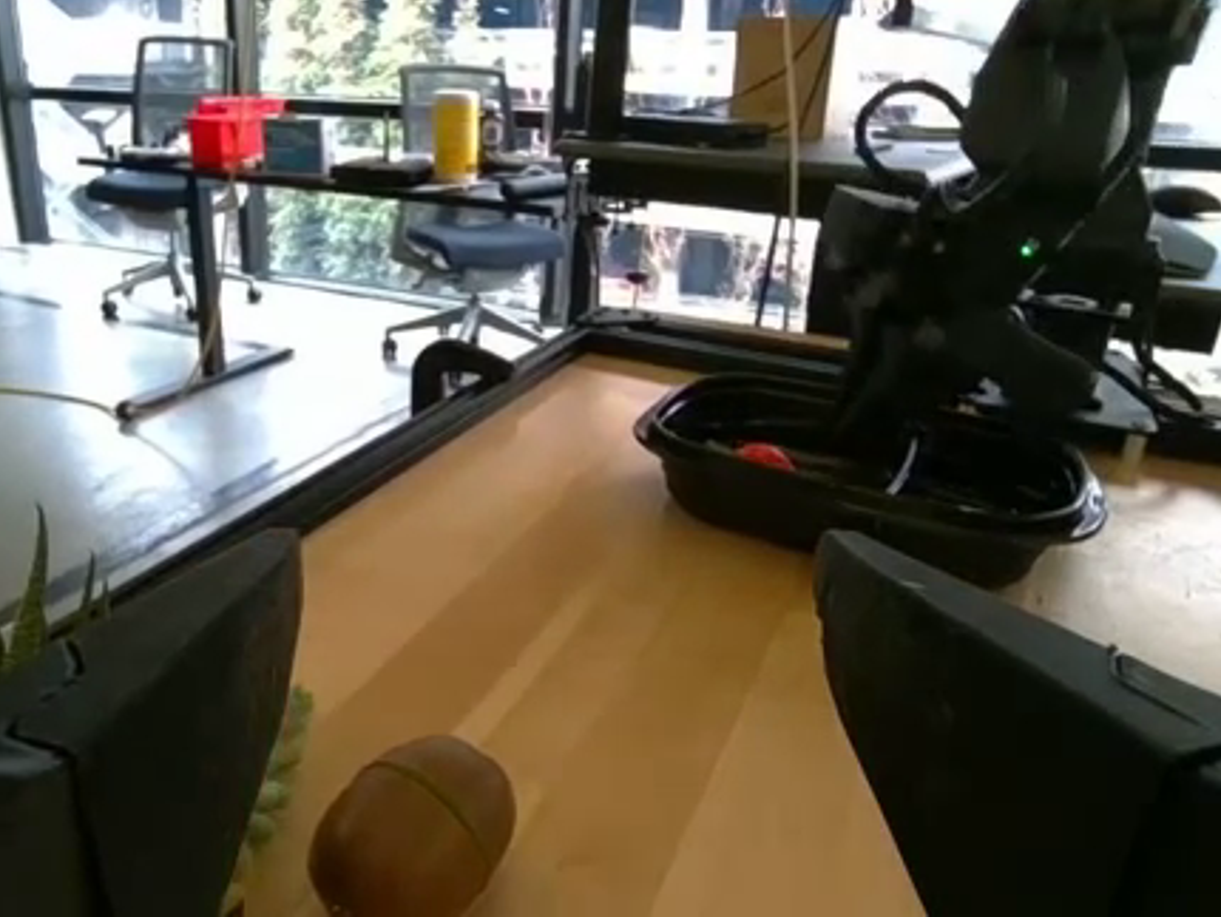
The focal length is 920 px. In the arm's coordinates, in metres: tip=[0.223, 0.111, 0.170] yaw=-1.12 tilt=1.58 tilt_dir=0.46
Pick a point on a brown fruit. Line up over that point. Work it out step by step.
Brown fruit: at (418, 827)
Where the gripper would land: below the picture
Error right in the picture ≈ -0.022 m
Error up in the picture ≈ 0.107 m
Picture right, in the arm's axes = (cos(yaw), sin(yaw)) = (cos(-1.12), sin(-1.12)) = (0.436, -0.900)
Picture up, in the arm's axes = (-sin(yaw), cos(yaw)) = (0.900, 0.436)
Move = error right * picture right + error up * picture up = -0.022 * (0.436, -0.900) + 0.107 * (0.900, 0.436) = (0.087, 0.066) m
New position = tip + move = (0.223, 0.111) + (0.087, 0.066) = (0.310, 0.177) m
Length of the move = sqrt(0.087^2 + 0.066^2) = 0.109 m
Lined up before the move (within 0.02 m)? 0.109 >= 0.02, so no
